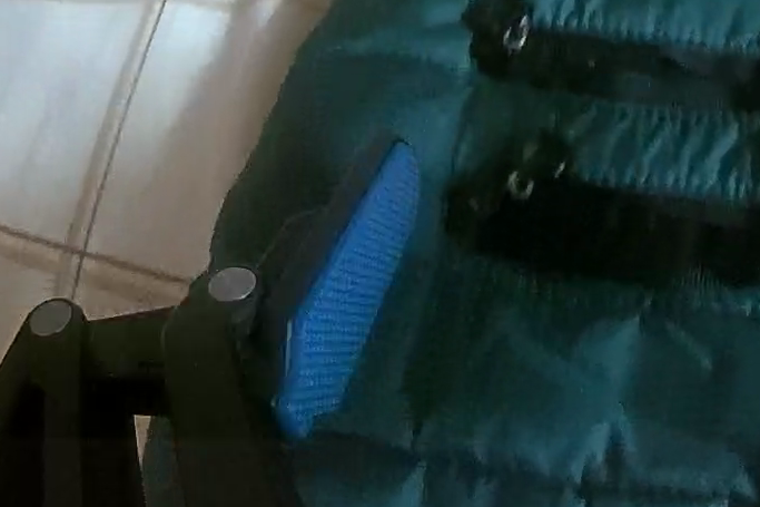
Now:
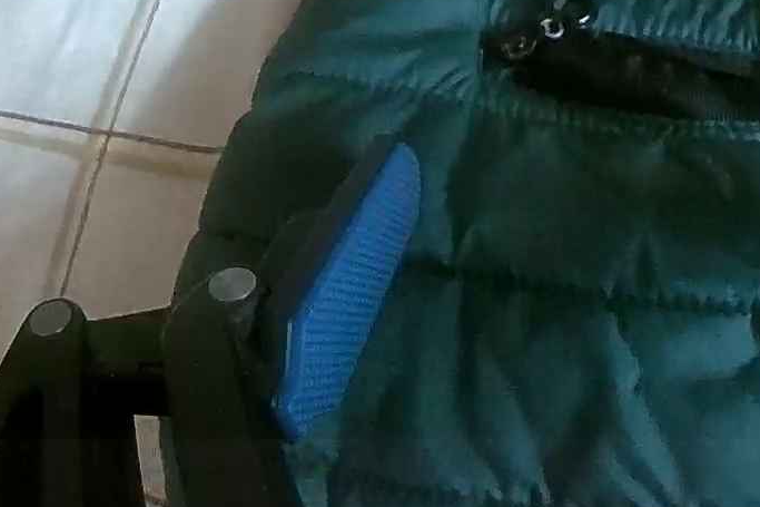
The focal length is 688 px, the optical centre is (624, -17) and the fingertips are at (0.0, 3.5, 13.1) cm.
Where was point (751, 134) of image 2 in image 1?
[739, 304]
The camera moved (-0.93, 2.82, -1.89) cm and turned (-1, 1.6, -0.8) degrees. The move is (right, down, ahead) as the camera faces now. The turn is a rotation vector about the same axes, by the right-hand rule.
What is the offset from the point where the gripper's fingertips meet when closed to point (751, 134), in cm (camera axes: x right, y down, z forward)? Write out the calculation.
Same point in image 1: (739, 304)
Lens distortion: too large to triangulate
Estimated depth ≈ 14.2 cm
Right of the camera = (x − centre x) × depth / focal length = (751 − 624) × 14.2 / 688 = 2.6 cm
Down from the camera = (y − centre y) × depth / focal length = (134 − (-17)) × 14.2 / 688 = 3.1 cm
From the fingertips = (right, down, depth) − fingertips = (2.6, 3.1, 14.2) − (0.0, 3.5, 13.1) = (2.6, -0.4, 1.1) cm
Would closing now pinch that exact spot? maybe
